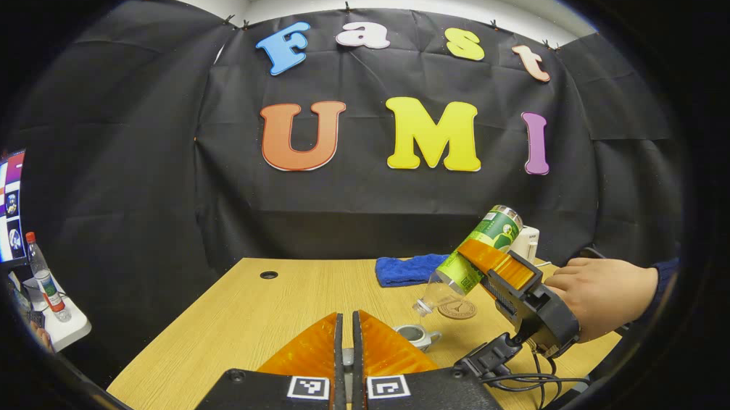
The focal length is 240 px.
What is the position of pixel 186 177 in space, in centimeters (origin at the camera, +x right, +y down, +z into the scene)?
(-61.8, -12.5, 63.1)

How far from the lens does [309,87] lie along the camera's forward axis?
0.744m

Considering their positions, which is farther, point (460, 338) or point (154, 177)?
point (154, 177)

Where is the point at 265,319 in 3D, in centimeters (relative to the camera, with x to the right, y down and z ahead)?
(-18.4, 24.6, 35.8)

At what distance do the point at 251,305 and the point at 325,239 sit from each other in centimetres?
36.4

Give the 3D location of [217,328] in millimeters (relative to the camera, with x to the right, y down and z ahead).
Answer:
(-261, 250, 295)

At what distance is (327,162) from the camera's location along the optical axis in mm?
730

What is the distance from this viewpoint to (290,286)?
51.8 centimetres

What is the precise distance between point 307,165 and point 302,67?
47.9cm

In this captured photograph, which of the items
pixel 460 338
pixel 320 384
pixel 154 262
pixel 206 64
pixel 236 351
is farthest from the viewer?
pixel 206 64

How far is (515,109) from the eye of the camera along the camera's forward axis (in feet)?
2.348

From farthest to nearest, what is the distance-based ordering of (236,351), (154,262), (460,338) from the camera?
(154,262) → (460,338) → (236,351)

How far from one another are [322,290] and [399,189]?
421 millimetres

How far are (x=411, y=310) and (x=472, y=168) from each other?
1.844 feet

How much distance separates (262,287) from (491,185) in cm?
80.0

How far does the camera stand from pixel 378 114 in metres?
0.739

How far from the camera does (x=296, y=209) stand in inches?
28.42

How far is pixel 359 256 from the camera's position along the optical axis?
2.419 ft

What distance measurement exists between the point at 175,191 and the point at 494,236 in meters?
0.865

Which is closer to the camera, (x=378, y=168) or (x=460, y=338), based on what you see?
(x=460, y=338)

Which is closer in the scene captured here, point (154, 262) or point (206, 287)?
point (154, 262)

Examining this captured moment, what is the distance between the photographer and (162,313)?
17.97 inches

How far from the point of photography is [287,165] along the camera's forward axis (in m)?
0.723
